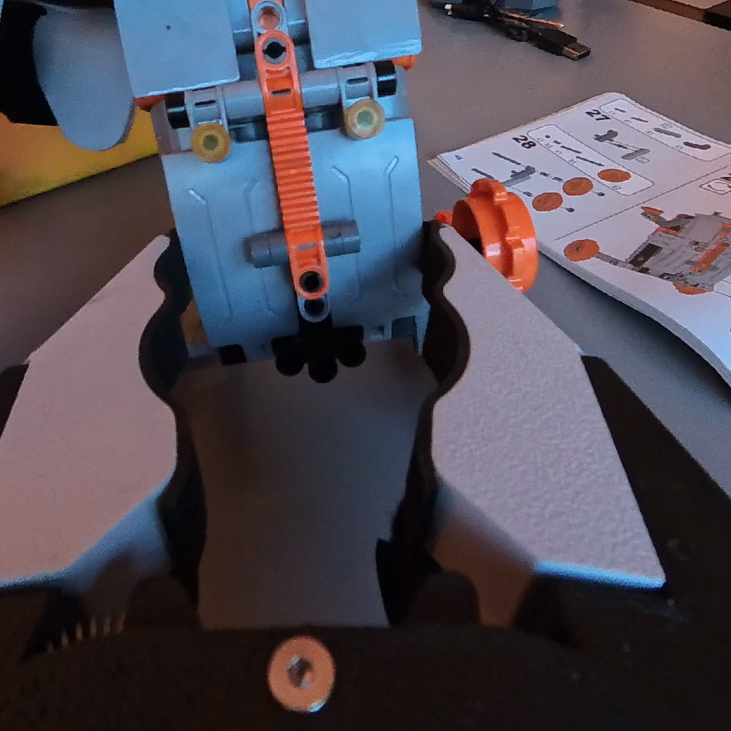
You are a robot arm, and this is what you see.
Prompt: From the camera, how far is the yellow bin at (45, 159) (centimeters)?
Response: 27.6 cm.

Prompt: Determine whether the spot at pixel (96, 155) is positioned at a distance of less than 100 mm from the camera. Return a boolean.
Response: false

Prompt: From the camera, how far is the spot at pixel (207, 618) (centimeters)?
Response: 16.8 cm.

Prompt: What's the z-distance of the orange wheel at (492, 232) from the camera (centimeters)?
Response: Somewhere near 16.0 cm.

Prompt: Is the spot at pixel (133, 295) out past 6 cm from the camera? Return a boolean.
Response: true

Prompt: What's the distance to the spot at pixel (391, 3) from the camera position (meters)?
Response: It's roughly 0.110 m from the lens.

